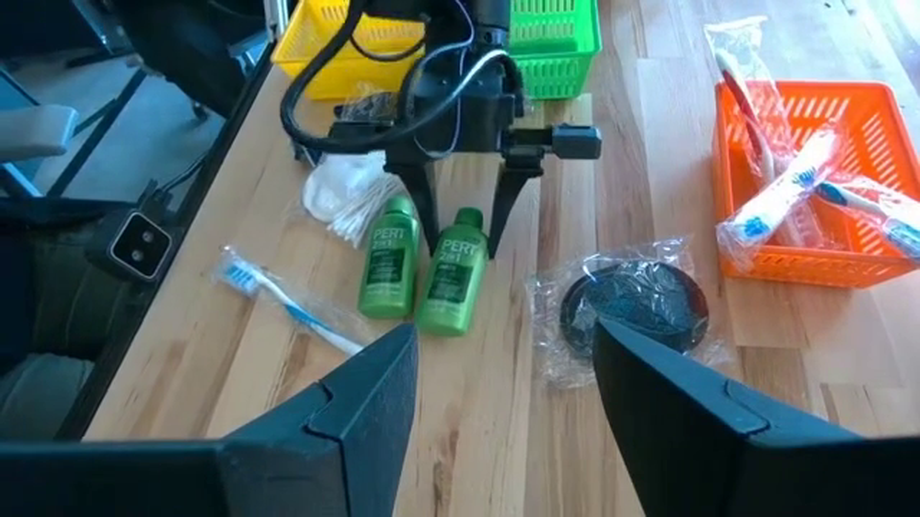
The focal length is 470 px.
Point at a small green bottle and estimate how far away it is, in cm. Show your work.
Location: (388, 282)
Edge pixels: (368, 255), (416, 259)
Span in the image = sqrt((416 - 368)**2 + (259 - 255)**2) = 48 px
True span ~ 3.5 cm
Depth = focal length * true span / span in the image = 470 * 3.5 / 48 = 34.3 cm
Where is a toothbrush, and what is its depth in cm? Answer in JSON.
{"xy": [240, 273], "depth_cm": 36.7}
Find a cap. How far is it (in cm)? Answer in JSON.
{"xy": [467, 217], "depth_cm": 35.7}
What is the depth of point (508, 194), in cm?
32.4
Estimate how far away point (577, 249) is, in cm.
35.2
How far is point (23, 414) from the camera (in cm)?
52.3
